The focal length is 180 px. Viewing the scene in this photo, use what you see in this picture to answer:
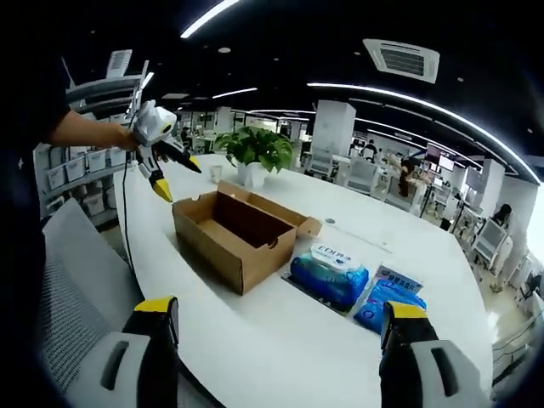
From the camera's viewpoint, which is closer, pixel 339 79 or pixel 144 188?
pixel 144 188

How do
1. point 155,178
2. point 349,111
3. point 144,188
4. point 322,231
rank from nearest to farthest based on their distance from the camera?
point 155,178 → point 322,231 → point 144,188 → point 349,111

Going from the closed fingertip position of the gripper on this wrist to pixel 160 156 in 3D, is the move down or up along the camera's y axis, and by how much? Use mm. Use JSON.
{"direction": "up", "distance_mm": 198}

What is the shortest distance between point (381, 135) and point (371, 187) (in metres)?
4.20

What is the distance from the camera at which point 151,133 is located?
9.37 inches

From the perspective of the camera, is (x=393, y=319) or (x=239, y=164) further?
(x=239, y=164)

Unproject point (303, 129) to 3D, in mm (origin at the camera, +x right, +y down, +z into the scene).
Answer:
(748, -2952, 5396)

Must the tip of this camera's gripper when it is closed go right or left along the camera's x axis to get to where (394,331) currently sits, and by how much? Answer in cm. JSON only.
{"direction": "right", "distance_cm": 4.7}

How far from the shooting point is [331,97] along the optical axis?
454.3 cm

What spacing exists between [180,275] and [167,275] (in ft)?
0.10

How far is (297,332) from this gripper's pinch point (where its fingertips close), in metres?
0.17

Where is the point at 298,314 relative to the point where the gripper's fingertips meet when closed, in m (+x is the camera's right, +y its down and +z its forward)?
(0.021, 0.111, 0.154)

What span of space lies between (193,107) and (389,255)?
7.09 metres

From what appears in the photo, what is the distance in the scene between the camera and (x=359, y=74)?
262.1cm

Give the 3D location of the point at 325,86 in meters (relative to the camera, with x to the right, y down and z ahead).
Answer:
(1.156, -3.434, 3.619)

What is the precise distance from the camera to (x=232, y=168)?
4.068ft

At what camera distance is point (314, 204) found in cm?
77.5

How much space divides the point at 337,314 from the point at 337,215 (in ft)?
1.53

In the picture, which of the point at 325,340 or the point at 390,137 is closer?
the point at 325,340

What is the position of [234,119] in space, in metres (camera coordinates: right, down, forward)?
(-1.601, -3.450, 5.404)

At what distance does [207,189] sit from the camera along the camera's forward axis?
2.545ft

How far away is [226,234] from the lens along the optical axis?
47.5cm

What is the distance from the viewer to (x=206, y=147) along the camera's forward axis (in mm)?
5423

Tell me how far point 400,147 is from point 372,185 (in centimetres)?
410.5

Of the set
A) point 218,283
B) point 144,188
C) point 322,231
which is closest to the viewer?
point 218,283

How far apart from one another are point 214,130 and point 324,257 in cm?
648.6

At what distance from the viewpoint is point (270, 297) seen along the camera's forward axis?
30.9 cm
